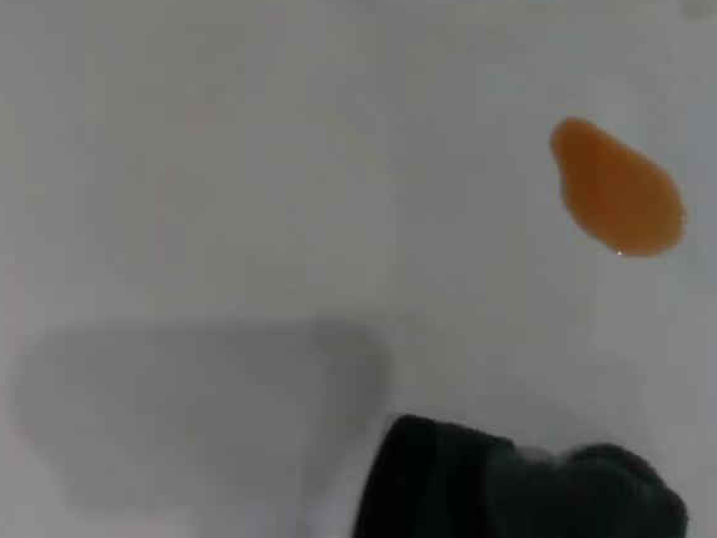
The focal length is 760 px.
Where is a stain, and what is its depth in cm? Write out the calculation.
Pixel: (617, 188)
Opposite edges: (552, 152), (681, 238)
Apparent span = √((681 - 552)² + (238 - 152)²) = 155 px
Real span ≈ 4.7 cm
Depth = focal length · real span / apparent span = 760 · 4.7 / 155 = 23.0 cm
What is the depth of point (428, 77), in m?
0.25
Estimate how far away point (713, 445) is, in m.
0.22
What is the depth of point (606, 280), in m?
0.23
